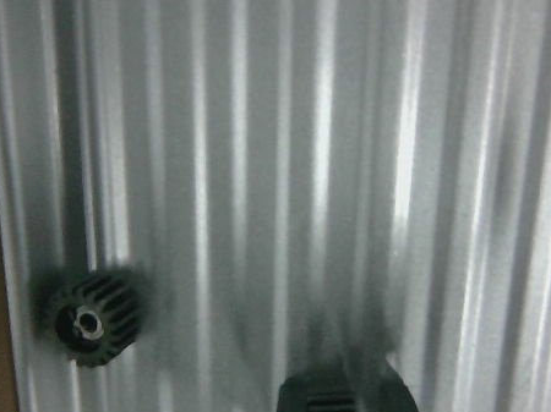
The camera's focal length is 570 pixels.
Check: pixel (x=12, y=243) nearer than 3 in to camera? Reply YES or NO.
NO
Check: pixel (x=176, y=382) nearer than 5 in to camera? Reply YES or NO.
NO
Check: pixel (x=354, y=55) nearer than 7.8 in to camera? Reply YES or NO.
YES
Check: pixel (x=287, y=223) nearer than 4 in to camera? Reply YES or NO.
NO
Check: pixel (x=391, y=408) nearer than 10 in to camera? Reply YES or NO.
YES
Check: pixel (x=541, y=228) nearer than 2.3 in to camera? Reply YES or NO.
NO
